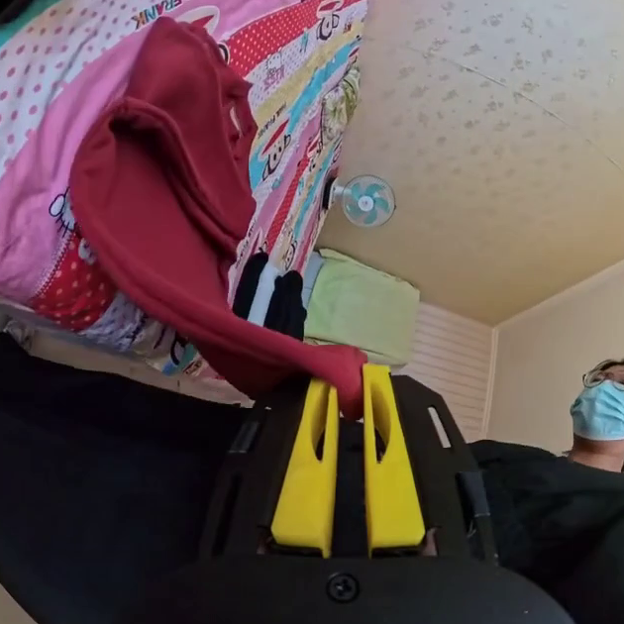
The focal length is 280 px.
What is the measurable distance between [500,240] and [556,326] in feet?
3.194

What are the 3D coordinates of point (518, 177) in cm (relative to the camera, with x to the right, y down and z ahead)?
(109.9, -82.4, 122.4)

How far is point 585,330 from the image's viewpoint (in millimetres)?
1463

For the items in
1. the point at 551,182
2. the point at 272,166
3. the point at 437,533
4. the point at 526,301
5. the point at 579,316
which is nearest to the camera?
the point at 437,533

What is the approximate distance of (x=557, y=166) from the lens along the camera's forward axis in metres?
1.033

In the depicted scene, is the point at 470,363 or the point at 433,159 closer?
the point at 433,159

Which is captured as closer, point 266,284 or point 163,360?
point 163,360

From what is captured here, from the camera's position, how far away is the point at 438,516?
5.2 cm

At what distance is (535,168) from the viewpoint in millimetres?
1122

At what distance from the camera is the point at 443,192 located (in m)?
1.553

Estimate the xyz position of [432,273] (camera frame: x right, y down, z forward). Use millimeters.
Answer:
(1045, -367, 2332)

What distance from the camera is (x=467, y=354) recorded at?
2.679 metres

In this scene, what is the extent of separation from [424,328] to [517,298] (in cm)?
98.1

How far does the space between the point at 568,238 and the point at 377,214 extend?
132.0 cm

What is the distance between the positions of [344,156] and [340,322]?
1.228 metres

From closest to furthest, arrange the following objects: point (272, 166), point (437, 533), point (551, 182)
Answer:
1. point (437, 533)
2. point (272, 166)
3. point (551, 182)

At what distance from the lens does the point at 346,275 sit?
94.20 inches

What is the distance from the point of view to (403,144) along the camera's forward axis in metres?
1.357

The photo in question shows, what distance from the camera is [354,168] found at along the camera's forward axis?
5.335ft

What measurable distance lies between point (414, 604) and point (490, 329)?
3.402 m

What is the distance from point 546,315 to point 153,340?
2.797 m

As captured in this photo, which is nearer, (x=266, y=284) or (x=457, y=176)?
(x=266, y=284)

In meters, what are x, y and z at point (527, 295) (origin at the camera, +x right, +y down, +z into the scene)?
(1.908, -0.237, 2.053)
